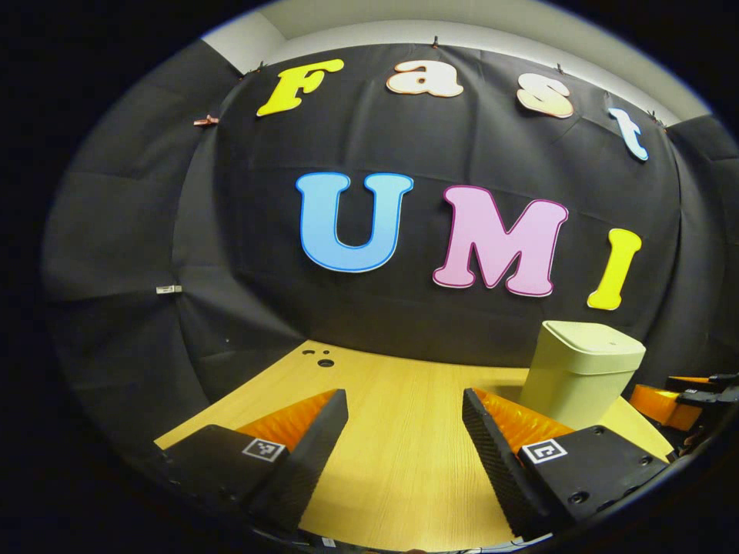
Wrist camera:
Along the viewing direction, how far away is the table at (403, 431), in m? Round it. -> Looks like 0.43 metres.
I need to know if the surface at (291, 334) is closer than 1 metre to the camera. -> Yes
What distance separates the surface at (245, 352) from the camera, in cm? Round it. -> Depth: 79 centimetres.
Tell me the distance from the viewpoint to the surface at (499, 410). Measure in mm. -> It's about 102 millimetres away.
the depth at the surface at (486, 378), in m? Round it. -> It's roughly 0.65 metres from the lens.
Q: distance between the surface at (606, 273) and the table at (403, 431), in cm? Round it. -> About 76 centimetres, straight-line.
